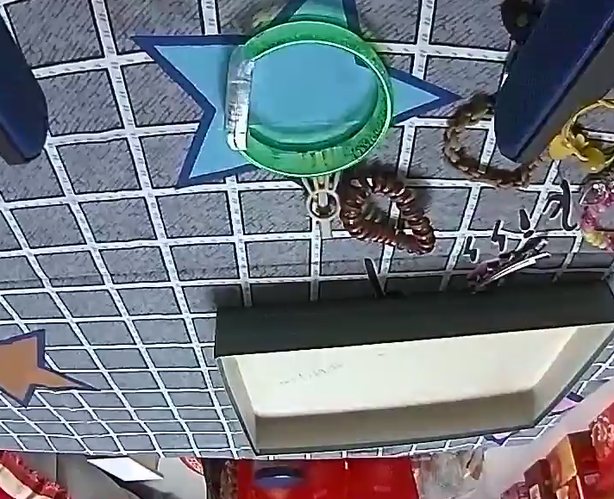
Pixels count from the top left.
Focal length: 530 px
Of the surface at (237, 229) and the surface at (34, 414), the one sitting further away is the surface at (34, 414).
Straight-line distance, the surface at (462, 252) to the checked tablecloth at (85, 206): 0.223 m.
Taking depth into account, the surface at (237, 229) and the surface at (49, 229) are 0.109 m apart.
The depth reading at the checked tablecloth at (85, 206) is 0.268 m.
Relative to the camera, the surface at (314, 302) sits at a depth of 0.351 m.
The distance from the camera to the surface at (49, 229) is 0.278 m.
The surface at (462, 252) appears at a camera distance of 0.321 m.
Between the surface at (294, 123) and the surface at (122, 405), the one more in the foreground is the surface at (294, 123).
